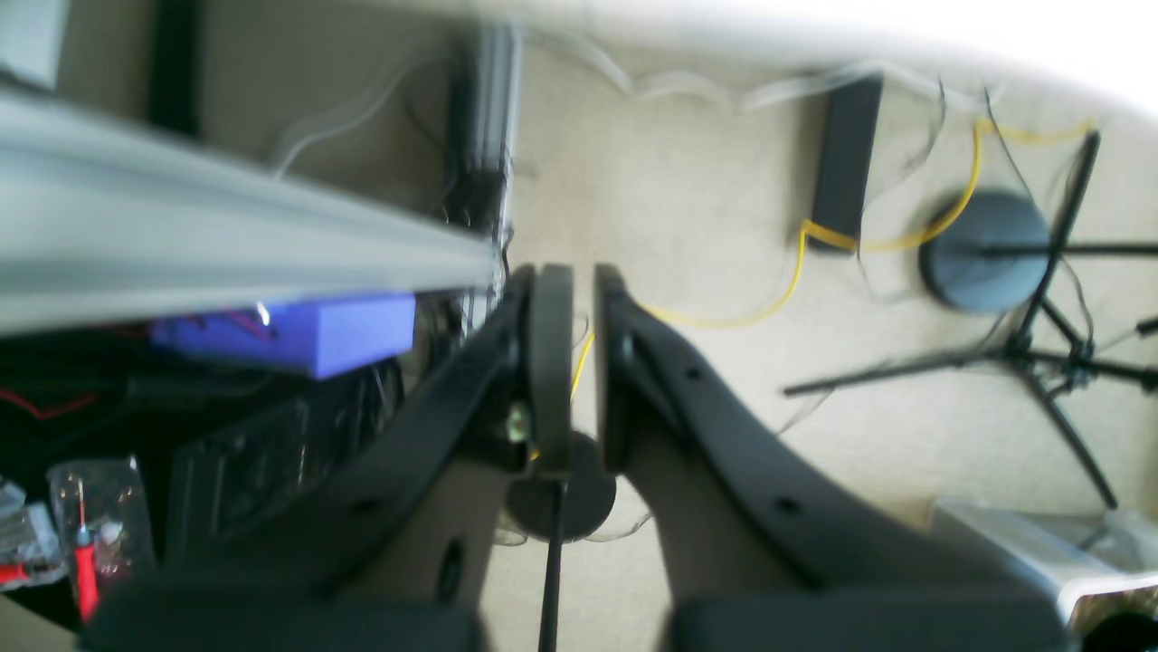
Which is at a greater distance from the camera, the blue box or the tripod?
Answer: The tripod.
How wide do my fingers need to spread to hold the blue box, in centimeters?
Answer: 3.4cm.
